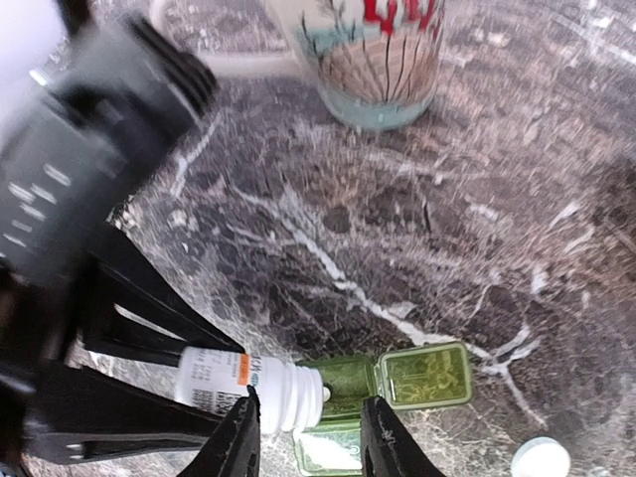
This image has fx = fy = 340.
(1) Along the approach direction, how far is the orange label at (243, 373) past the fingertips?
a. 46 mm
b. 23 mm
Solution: b
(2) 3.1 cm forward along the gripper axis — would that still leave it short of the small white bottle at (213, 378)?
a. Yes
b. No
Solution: b
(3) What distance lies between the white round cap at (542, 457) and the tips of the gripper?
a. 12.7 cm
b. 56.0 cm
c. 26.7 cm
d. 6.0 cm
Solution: a
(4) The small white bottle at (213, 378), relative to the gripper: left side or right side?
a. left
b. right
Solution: a
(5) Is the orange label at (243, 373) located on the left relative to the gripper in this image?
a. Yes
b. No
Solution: a
